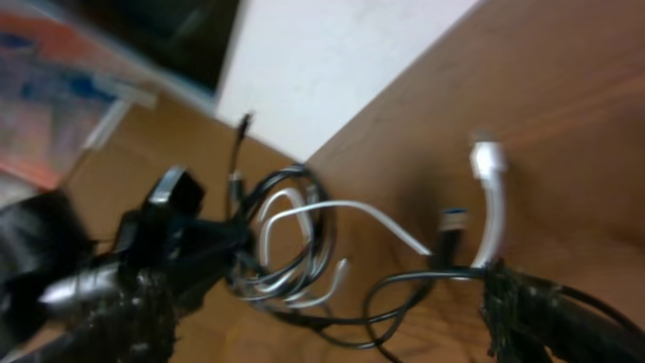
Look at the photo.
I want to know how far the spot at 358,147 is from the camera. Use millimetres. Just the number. 684
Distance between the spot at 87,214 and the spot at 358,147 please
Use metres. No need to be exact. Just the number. 0.76
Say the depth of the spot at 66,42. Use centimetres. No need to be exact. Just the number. 100
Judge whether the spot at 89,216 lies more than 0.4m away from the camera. Yes.
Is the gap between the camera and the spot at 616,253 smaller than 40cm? Yes.
